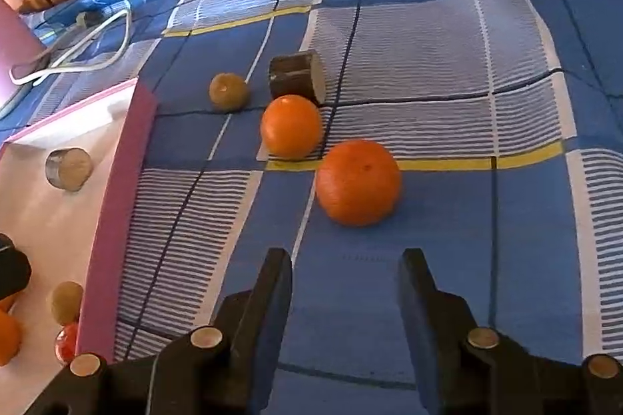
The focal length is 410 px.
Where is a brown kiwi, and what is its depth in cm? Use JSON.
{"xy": [227, 92], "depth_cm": 26.5}
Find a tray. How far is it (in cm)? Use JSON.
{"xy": [118, 192], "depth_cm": 22.7}
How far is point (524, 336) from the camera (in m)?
0.137
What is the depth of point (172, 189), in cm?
24.2
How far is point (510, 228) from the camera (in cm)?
16.9
